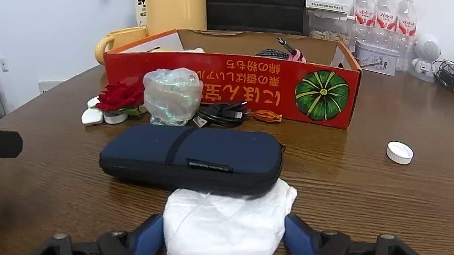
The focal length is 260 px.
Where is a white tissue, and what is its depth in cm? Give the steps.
Position in the image: (220, 241)
Opposite edges: (165, 244), (283, 233)
Apparent size = sqrt((283 - 165)**2 + (244 - 233)**2) = 119 px
Physical size ~ 6.1 cm
Depth = focal length * physical size / apparent size = 260 * 6.1 / 119 = 13.3 cm
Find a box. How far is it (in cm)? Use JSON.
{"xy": [317, 91], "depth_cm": 26.3}
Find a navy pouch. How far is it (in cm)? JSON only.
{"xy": [230, 161], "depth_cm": 17.1}
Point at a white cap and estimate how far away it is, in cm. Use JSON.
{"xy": [400, 153], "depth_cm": 22.3}
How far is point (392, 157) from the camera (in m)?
0.227
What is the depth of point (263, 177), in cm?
15.7
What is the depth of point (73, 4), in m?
0.799
